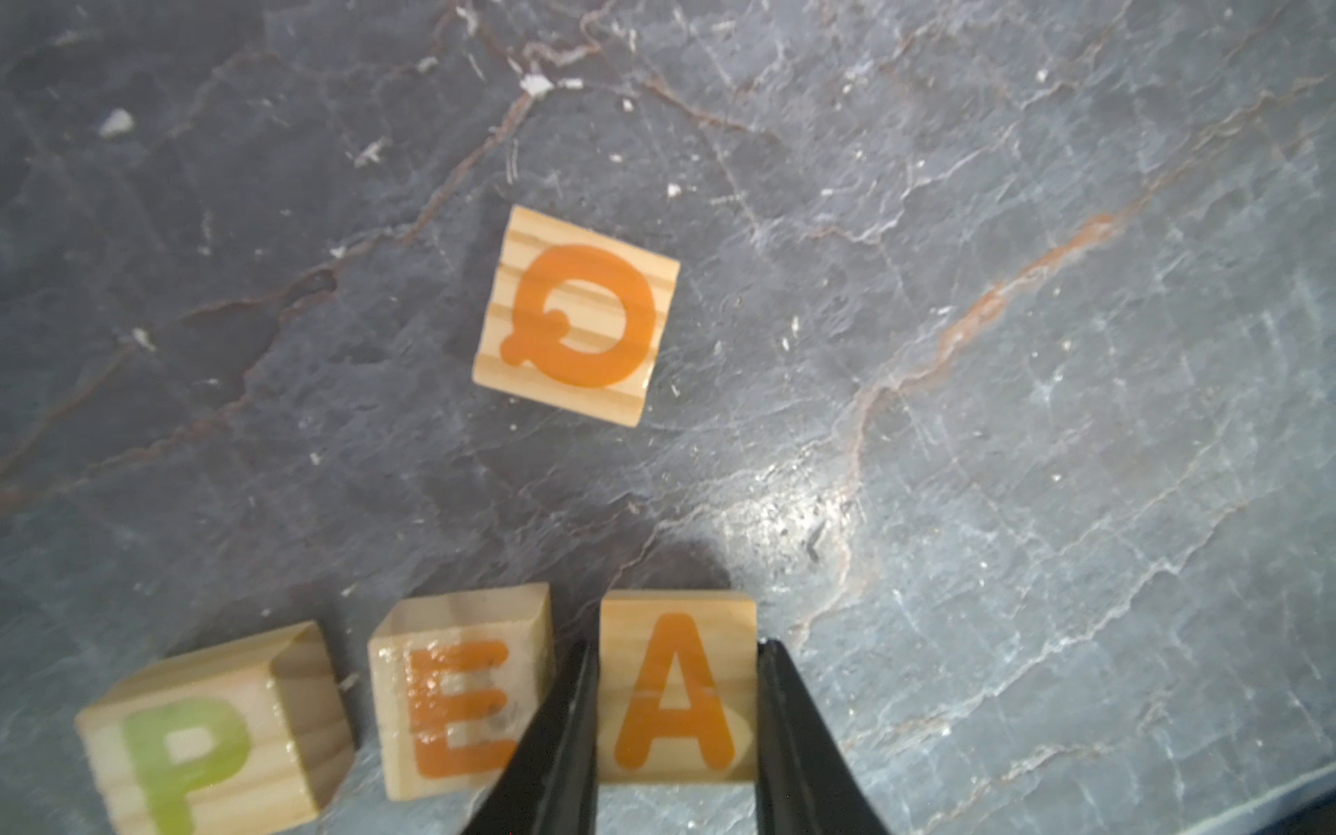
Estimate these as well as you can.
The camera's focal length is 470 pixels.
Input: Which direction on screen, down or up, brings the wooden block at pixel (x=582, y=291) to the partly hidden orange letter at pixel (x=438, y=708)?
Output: down
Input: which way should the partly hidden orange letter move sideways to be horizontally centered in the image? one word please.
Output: right
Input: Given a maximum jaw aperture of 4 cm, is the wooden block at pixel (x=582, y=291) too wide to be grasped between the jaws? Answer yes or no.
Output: no
